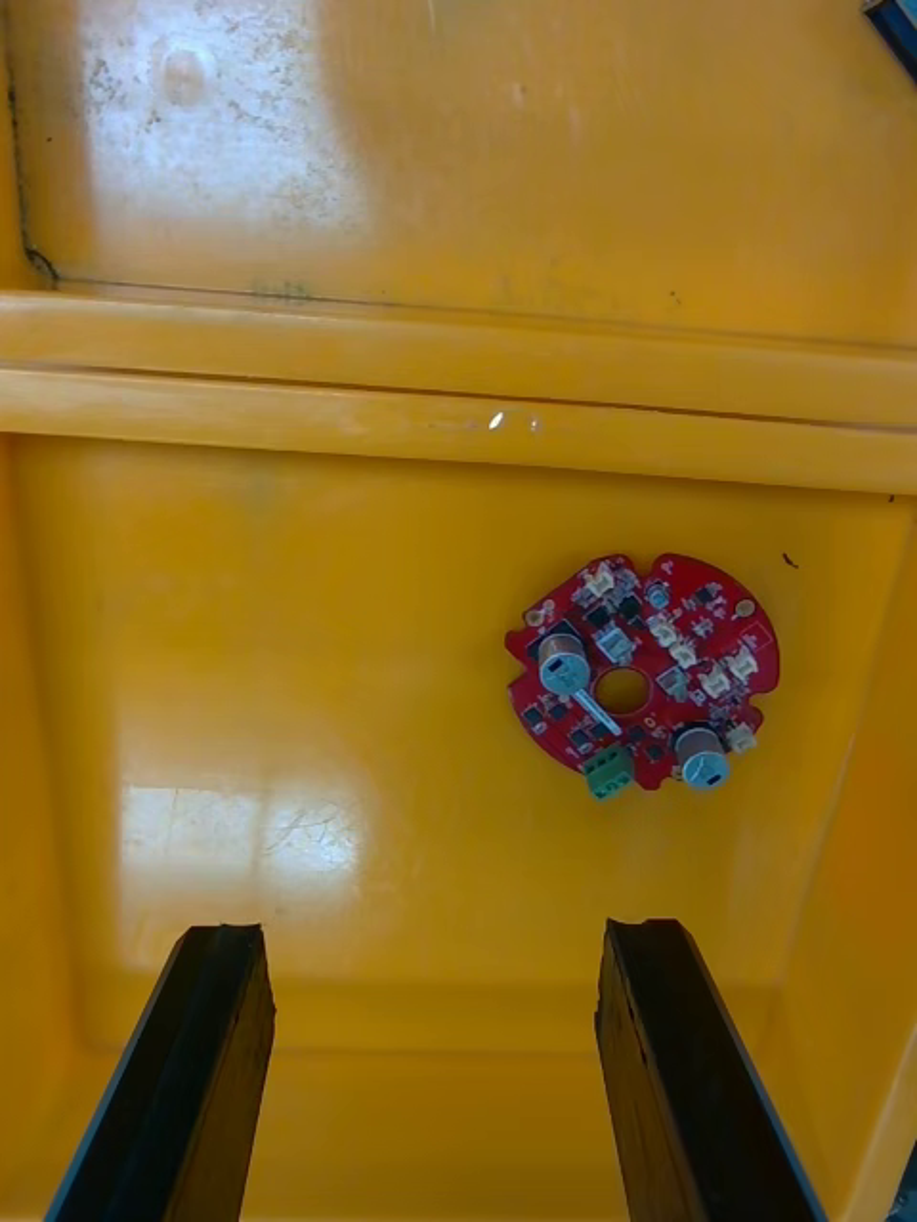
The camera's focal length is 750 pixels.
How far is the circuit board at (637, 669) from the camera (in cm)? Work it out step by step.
Physical span ~ 9.1 cm
Endpoints: (520, 719), (766, 615)
Span in the image = sqrt((766 - 520)**2 + (719 - 615)**2) = 267 px
Depth = focal length * physical span / span in the image = 750 * 9.1 / 267 = 25.6 cm
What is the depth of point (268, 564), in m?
0.251
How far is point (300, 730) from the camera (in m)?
0.273
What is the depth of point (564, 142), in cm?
21.4
